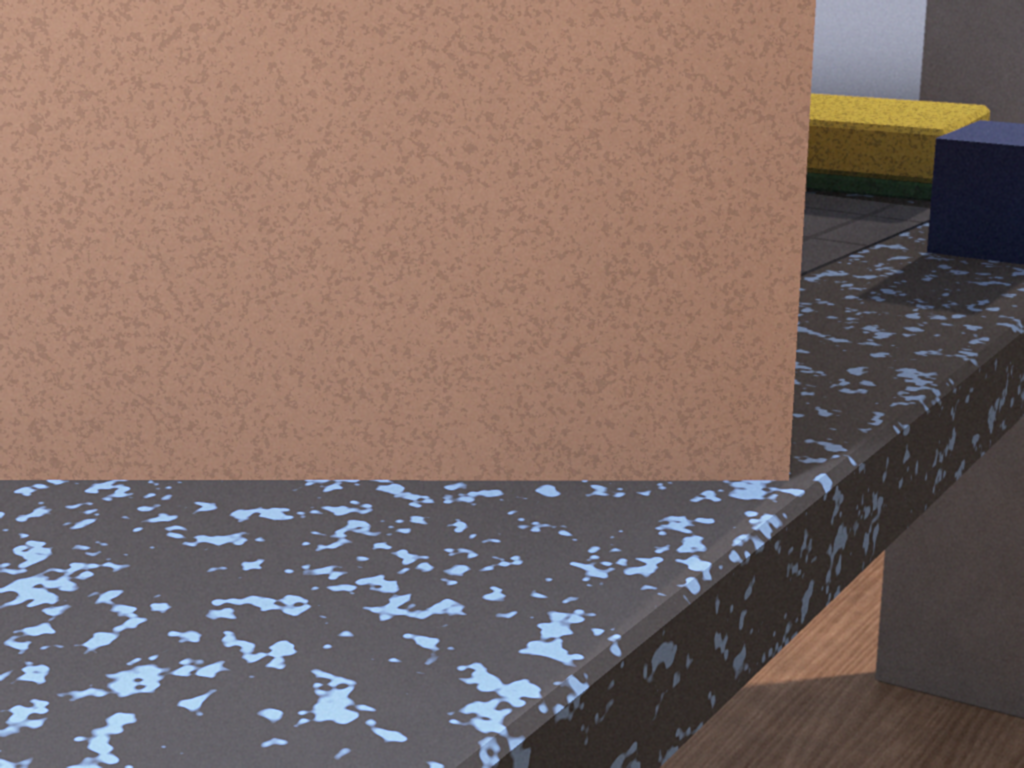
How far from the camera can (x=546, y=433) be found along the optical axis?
0.31 metres

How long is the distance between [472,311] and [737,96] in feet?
0.20

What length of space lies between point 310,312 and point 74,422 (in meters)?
0.05

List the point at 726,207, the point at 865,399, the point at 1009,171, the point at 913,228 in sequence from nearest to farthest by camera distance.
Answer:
the point at 726,207, the point at 865,399, the point at 1009,171, the point at 913,228

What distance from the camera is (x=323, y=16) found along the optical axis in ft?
0.95

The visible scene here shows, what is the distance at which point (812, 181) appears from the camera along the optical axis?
1.936 feet

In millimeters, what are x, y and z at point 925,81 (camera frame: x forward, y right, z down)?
(1982, 489, -358)

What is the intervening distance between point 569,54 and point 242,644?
117mm

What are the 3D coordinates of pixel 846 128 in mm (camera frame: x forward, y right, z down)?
(580, 116, -88)

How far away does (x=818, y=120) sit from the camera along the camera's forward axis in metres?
0.58

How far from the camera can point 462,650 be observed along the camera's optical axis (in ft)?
0.82

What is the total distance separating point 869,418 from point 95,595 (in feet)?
0.55

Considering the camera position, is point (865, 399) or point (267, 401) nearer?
point (267, 401)

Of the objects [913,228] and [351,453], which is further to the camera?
[913,228]

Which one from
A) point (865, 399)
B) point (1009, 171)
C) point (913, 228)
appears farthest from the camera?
point (913, 228)

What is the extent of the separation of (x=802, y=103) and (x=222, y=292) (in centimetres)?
10.9

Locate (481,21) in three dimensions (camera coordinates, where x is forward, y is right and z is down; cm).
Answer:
(29.1, -0.5, -6.3)

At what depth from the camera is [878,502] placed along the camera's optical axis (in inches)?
13.60

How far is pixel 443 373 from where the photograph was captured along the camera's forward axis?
310 millimetres

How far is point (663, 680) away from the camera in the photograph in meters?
0.27

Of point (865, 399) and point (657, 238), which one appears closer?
point (657, 238)

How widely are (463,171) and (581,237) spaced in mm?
24

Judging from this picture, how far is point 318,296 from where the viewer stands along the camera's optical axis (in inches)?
12.04
